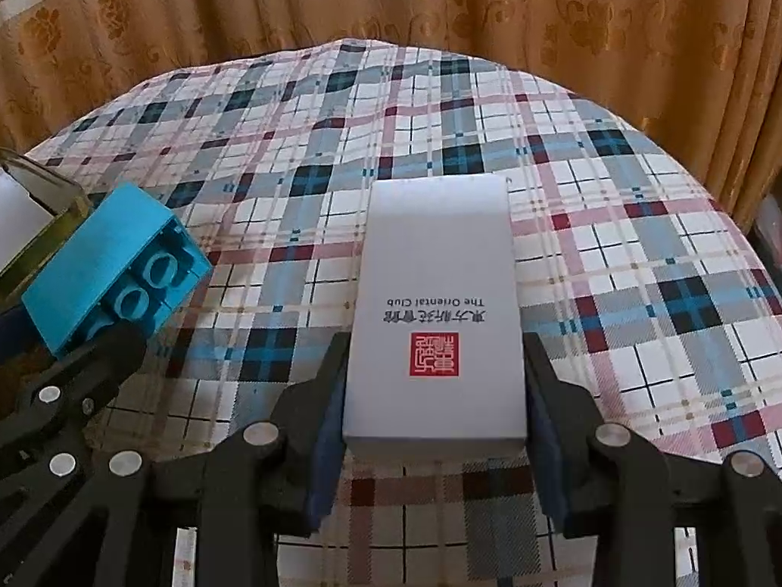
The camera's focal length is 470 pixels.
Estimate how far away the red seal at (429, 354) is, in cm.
10.8
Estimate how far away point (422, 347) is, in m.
0.10
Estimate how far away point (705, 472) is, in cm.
6.6
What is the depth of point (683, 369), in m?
0.14
